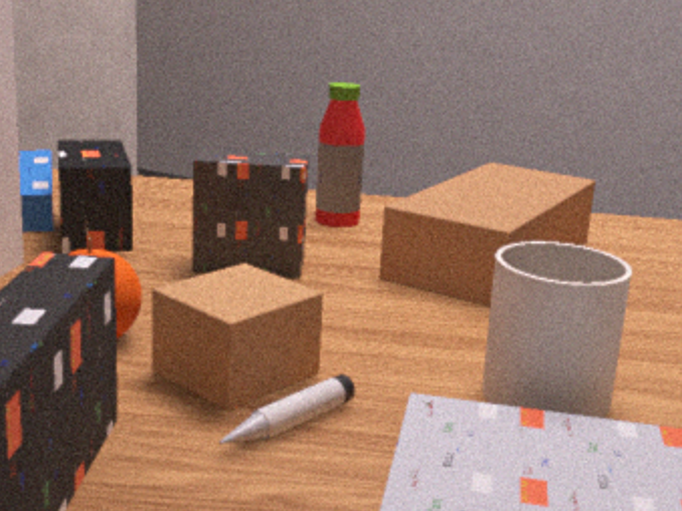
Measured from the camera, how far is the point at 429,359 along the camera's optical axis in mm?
634

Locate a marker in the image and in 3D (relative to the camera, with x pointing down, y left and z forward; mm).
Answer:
[294,409], at (86, 26, 527)

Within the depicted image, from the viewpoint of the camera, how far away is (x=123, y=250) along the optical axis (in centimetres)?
81.3

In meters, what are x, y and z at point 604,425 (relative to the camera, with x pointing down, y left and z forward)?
(0.093, -0.145, 0.513)

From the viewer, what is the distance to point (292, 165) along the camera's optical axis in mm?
742

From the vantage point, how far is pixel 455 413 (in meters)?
0.517

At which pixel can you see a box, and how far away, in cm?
(95, 196), 79.1 cm

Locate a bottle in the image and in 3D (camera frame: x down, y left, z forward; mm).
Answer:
(341, 157), at (-94, 0, 897)

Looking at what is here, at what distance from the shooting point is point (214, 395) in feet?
1.815

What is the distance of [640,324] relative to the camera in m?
0.716

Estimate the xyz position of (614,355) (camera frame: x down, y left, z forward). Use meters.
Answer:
(0.059, -0.163, 0.555)

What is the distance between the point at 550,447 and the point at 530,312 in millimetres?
85

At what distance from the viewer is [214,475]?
0.483 m

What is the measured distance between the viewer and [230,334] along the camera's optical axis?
532mm
